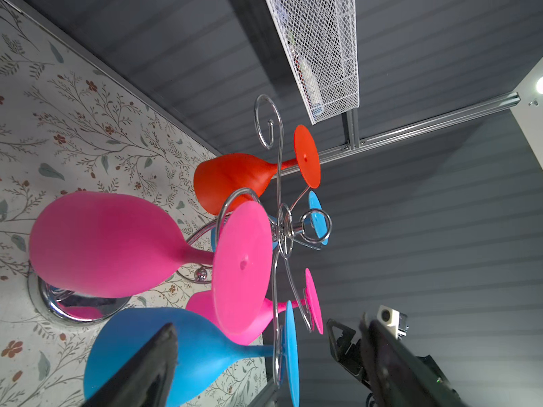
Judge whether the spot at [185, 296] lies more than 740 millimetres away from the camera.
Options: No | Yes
No
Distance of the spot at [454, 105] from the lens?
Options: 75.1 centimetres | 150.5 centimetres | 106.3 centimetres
75.1 centimetres
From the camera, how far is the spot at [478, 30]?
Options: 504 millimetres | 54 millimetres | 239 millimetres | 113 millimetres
504 millimetres
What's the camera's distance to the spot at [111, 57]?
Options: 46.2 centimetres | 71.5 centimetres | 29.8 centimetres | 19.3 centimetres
46.2 centimetres
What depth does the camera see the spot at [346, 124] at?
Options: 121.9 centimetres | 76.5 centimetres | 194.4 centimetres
76.5 centimetres
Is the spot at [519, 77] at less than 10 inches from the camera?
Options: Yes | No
No
